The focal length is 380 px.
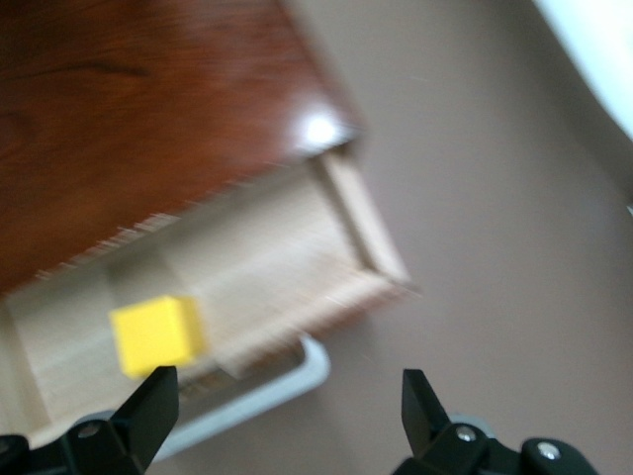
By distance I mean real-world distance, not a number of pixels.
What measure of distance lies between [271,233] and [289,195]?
38 millimetres

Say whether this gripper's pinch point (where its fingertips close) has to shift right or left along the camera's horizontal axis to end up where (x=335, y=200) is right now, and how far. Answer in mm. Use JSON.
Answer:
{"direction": "right", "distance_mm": 26}

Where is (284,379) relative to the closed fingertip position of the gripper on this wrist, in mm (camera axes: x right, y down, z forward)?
(-16, 50, 134)

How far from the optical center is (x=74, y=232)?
0.26 metres

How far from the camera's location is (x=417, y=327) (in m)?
0.45

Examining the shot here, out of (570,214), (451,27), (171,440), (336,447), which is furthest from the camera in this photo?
(451,27)

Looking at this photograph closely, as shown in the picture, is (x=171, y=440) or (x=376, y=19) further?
(x=376, y=19)

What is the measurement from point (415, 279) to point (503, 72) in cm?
29.4

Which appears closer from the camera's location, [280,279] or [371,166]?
[280,279]

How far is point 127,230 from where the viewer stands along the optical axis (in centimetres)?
25.7

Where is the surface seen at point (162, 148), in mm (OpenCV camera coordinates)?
(-108, -62, 264)

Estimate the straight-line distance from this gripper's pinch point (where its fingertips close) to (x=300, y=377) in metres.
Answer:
0.14

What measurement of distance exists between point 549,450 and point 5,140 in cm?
35.1

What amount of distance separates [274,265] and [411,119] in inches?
10.87

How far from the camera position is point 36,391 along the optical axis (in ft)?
1.07

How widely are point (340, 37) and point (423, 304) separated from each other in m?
0.36

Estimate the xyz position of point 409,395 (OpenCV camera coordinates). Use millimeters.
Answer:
(32, 55, 133)

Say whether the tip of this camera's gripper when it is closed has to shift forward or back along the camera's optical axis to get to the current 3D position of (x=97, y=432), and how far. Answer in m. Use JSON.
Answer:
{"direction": "back", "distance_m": 0.059}

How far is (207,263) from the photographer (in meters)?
0.34

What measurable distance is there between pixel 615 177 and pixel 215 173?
48.6 centimetres

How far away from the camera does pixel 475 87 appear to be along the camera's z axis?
48.9 cm

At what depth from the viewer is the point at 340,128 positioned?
26.5 centimetres

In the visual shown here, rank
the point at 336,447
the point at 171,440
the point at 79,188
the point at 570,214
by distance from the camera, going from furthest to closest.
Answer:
the point at 570,214, the point at 336,447, the point at 171,440, the point at 79,188

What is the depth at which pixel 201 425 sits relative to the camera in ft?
0.95

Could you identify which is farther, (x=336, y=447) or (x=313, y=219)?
(x=336, y=447)

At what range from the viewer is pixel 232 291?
1.103ft

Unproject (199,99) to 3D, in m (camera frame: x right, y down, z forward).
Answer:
(-0.084, -0.098, 0.268)
